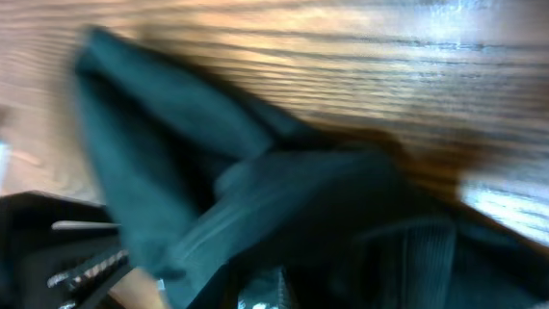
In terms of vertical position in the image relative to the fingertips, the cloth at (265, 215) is further up.
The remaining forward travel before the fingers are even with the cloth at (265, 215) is 16mm.
